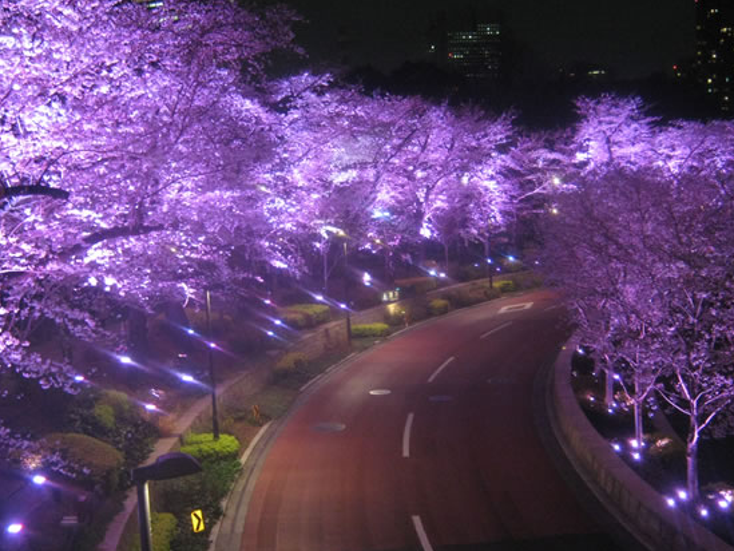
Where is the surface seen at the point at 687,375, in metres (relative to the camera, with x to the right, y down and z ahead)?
(6.07, 1.89, 11.84)

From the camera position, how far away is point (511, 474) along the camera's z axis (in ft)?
47.8

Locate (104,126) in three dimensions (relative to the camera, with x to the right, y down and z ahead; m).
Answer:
(-5.10, -2.90, 12.05)

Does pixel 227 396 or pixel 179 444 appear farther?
pixel 227 396

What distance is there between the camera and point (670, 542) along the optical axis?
10347 mm

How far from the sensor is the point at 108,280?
37.9 feet

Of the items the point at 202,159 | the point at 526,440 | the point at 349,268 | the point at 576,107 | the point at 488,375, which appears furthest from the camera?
the point at 576,107

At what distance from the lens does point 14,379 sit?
15288 millimetres

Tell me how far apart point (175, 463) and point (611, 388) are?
14773 millimetres

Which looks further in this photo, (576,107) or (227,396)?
(576,107)

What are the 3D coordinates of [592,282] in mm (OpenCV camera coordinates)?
(5513, 178, 15239)

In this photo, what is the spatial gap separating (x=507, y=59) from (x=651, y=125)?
2161 centimetres

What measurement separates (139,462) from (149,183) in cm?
577

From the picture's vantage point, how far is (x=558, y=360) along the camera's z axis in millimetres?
23053

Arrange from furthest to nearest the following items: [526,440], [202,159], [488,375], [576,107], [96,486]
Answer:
1. [576,107]
2. [488,375]
3. [526,440]
4. [202,159]
5. [96,486]

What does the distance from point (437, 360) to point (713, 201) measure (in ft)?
49.4

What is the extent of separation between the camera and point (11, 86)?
29.4 ft

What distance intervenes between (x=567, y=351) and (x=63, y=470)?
61.6 ft

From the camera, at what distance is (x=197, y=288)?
19.1 metres

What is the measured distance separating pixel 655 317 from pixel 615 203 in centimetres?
325

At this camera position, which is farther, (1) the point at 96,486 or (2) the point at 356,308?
(2) the point at 356,308

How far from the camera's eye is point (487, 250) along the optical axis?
40023 mm

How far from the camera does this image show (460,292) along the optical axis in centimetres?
3620
